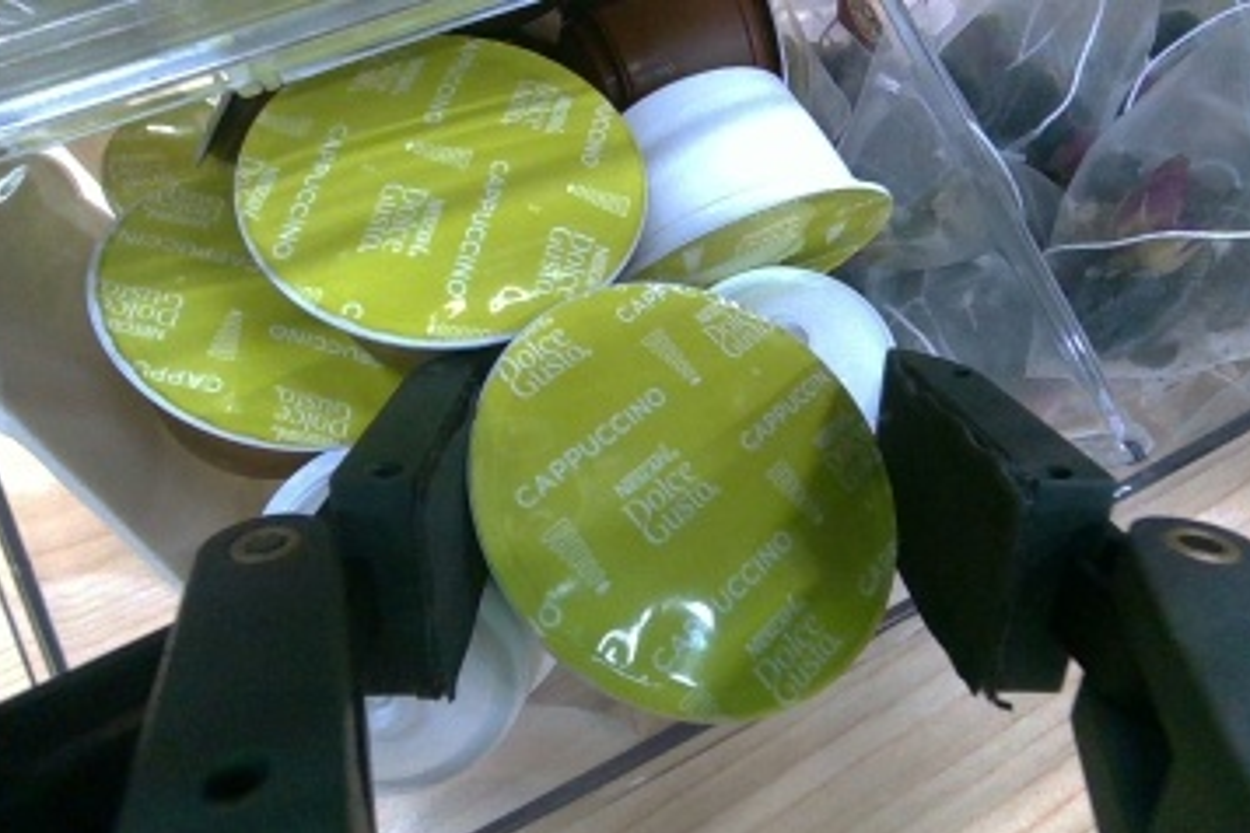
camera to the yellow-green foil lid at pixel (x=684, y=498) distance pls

About 76 millimeters.

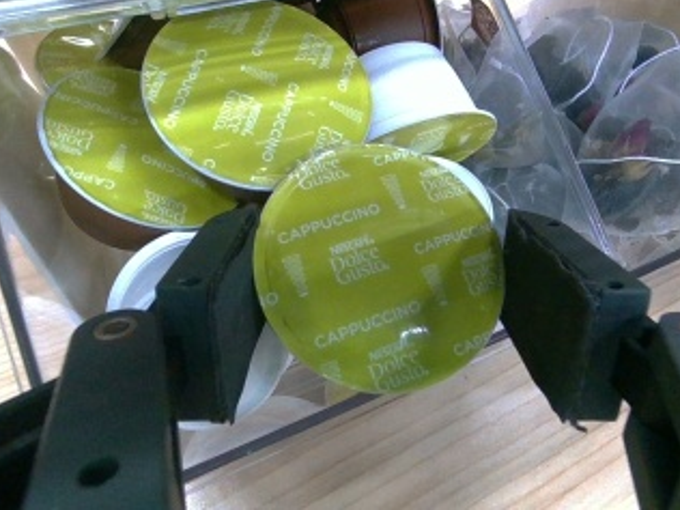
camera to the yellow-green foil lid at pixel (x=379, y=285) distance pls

About 87 millimeters.

